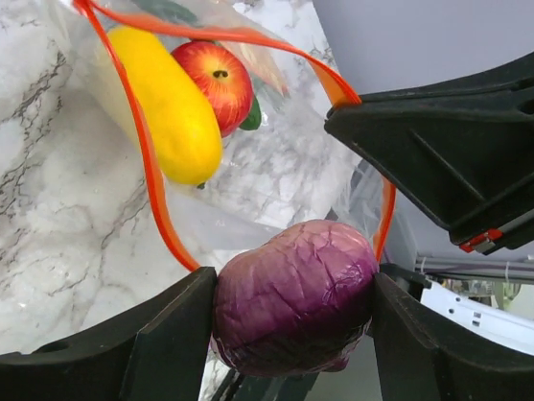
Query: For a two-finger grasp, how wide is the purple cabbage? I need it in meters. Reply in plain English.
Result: That'd be about 0.057 meters.
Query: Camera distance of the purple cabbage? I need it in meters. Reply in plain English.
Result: 0.123 meters from the camera.
